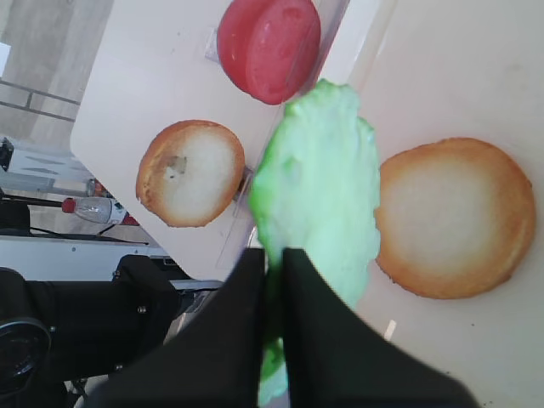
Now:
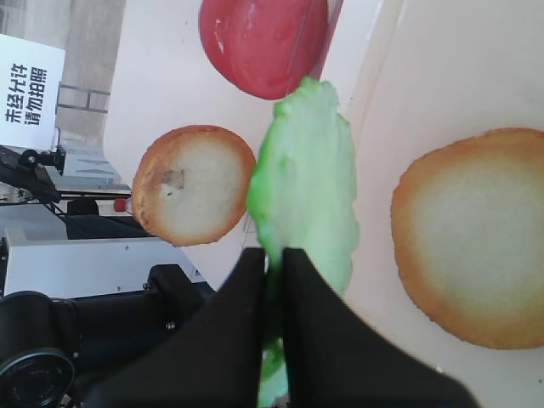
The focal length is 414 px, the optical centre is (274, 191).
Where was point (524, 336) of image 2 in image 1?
[463, 287]
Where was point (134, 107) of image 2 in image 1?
[112, 105]
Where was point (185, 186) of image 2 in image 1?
[186, 172]
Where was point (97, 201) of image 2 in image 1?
[29, 206]
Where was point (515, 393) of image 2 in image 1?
[455, 335]
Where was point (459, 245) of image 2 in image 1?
[419, 222]
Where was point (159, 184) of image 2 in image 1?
[165, 166]
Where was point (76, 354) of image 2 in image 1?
[53, 328]
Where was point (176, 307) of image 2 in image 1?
[148, 292]
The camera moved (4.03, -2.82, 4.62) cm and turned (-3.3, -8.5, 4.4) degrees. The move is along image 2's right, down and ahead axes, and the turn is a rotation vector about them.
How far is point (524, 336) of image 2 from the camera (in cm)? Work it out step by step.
Match in image 1: (463, 287)
Lens distortion: small
Corrected for the turn = (463, 287) rotated by (3.3, 8.5, -4.4) degrees = (547, 251)
Disparity in y = 251 - 336 = -85 px
Pixels from centre = 251 - 191 = 60 px
Depth = (focal length * move down - pixels from centre * move ahead) / disparity = (414 * (-2.82) - 60 * 4.62) / (-85) = (-1167.48 - 277.2) / (-85) = -1444.68 / (-85) = 17.0 cm
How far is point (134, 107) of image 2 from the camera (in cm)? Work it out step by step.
Match in image 1: (112, 105)
Lens distortion: small
Corrected for the turn = (112, 105) rotated by (3.3, 8.5, -4.4) degrees = (171, 94)
Disparity in x = 171 - 134 = 37 px
Pixels from centre = 171 - 274 = -103 px
Depth = (focal length * move right - pixels from centre * move ahead) / disparity = (414 * 4.03 - (-103) * 4.62) / 37 = (1668.42 - (-475.86)) / 37 = 2144.28 / 37 = 58.0 cm
